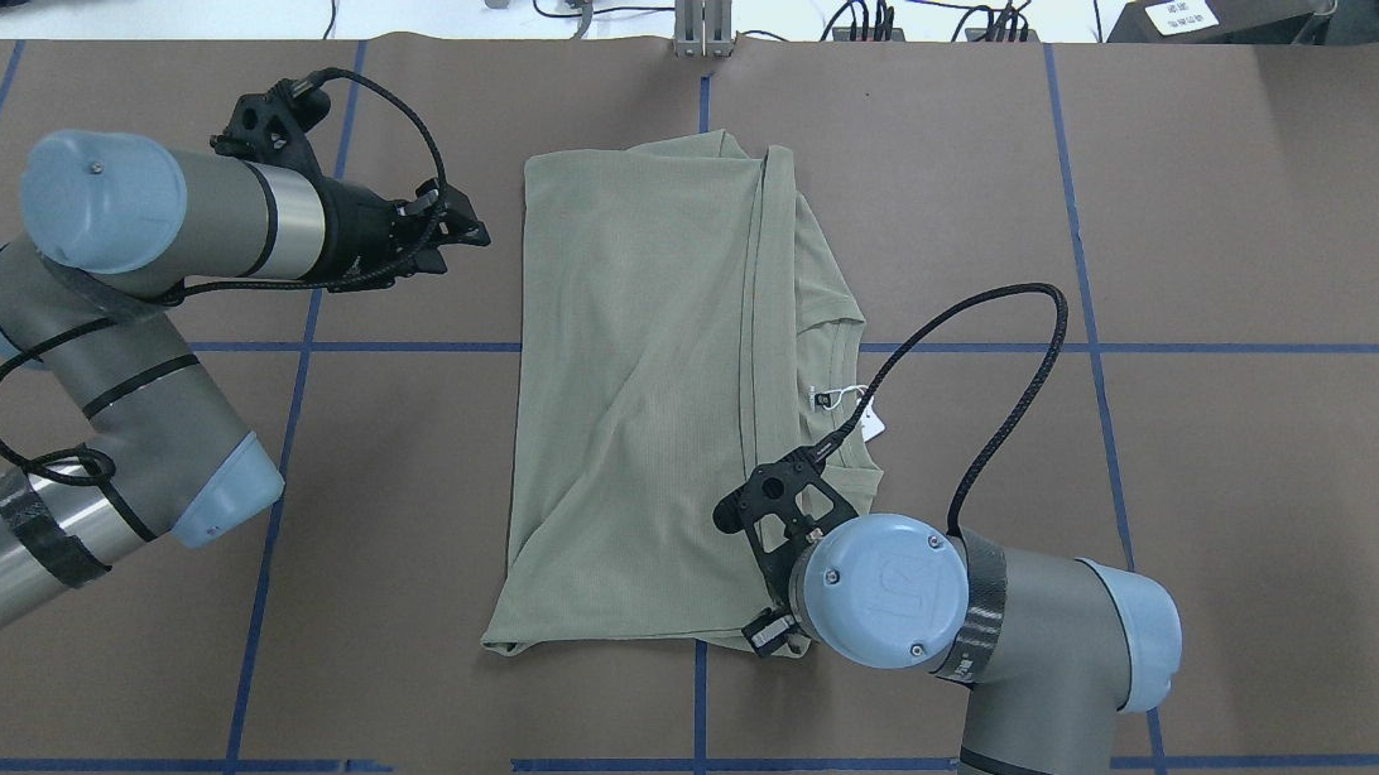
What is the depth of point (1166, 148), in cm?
99.0
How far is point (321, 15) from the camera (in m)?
1.19
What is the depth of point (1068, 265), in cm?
93.8
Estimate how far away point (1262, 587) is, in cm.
82.0
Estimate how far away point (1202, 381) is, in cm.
89.2
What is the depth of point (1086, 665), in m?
0.45
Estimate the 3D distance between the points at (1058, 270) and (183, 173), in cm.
79.2
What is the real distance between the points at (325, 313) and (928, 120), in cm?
68.9
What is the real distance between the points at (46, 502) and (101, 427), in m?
0.06
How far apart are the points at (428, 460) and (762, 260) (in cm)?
39.5
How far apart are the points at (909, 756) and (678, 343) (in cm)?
44.2
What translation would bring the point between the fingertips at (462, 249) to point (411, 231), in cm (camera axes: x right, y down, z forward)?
-0.7, 1.2, -10.9
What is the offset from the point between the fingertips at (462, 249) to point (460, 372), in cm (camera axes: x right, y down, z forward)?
-3.6, 9.8, 11.4
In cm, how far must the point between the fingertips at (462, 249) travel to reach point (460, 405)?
16.7
